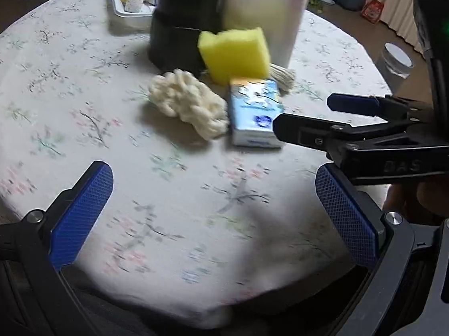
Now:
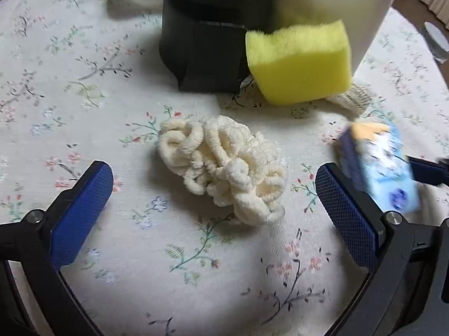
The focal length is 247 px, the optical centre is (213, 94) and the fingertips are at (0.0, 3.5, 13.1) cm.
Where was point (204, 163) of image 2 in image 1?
[175, 94]
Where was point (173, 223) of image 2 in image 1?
[155, 143]
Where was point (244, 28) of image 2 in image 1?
[199, 30]
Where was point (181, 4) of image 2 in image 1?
[163, 18]
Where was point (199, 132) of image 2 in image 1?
[172, 75]
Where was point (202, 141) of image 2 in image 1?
[174, 81]
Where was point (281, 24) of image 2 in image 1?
[222, 29]
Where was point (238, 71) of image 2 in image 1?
[198, 60]
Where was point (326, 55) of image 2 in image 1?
[246, 44]
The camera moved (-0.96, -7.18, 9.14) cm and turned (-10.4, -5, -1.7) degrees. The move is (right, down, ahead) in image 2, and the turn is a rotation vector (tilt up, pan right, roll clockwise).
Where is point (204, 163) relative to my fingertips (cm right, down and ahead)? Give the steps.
In image 1: (175, 94)
Lens distortion: small
Corrected for the turn = (175, 94) rotated by (10.4, 5, 1.7) degrees = (197, 48)
Parallax in y = 48 - 163 = -115 px
Pixels from centre = 48 - 94 = -46 px
Depth = (focal length * move down - pixels from centre * move ahead) / parallax = (247 * (-7.18) - (-46) * 9.14) / (-115) = (-1773.46 - (-420.44)) / (-115) = -1353.02 / (-115) = 11.8 cm
Right of the camera = (x - centre x) * depth / focal length = (204 - 213) * 11.8 / 247 = -0.4 cm
Down from the camera = (y - centre y) * depth / focal length = (163 - 94) * 11.8 / 247 = 3.3 cm
From the fingertips = (right, down, depth) - fingertips = (-0.4, 3.3, 11.8) - (0.0, 3.5, 13.1) = (-0.4, -0.2, -1.3) cm
Would closing now pinch that exact spot? yes
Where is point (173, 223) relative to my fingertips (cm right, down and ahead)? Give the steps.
In image 1: (155, 143)
Lens distortion: too large to triangulate
Depth: about 12.7 cm
Right of the camera: about -2.3 cm
Down from the camera: about 7.5 cm
From the fingertips = (right, down, depth) - fingertips = (-2.3, 7.5, 12.7) - (0.0, 3.5, 13.1) = (-2.3, 4.0, -0.4) cm
Would closing now pinch that exact spot? no
